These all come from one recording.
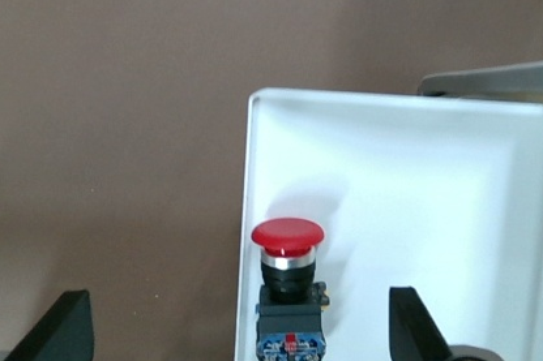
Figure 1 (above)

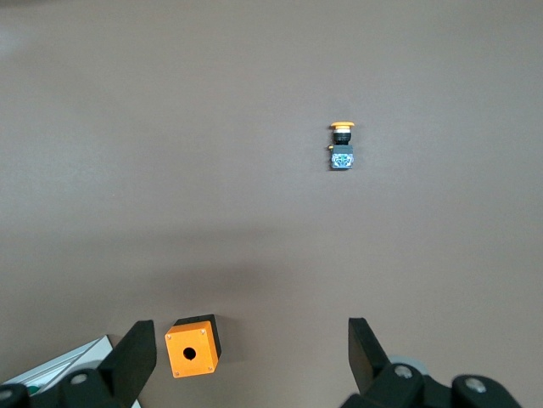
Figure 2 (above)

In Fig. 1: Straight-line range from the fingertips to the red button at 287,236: 8.2 centimetres.
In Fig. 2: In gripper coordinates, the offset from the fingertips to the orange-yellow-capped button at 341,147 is 12.7 centimetres to the right, 11.0 centimetres up and 39.3 centimetres forward.
